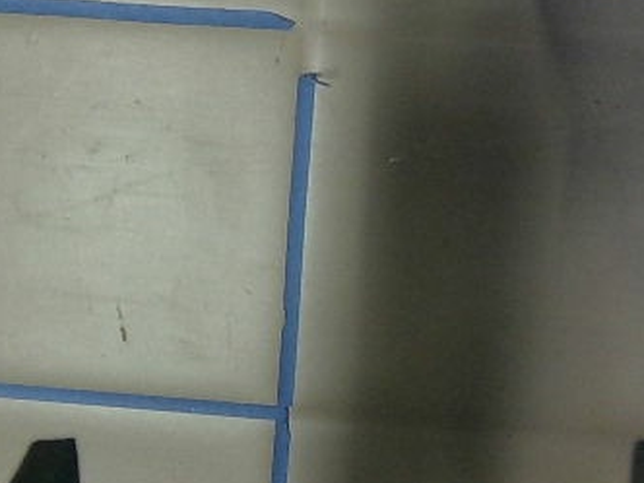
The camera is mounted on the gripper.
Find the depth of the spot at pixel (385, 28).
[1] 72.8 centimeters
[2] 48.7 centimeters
2
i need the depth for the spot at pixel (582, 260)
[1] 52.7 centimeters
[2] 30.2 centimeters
1
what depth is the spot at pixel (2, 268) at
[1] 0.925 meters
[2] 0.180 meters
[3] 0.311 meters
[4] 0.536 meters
4
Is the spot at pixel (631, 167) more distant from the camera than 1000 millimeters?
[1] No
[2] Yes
1
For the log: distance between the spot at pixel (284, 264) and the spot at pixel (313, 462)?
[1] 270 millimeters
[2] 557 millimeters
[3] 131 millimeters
3
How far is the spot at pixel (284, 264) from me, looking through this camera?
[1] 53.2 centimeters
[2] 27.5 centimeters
1
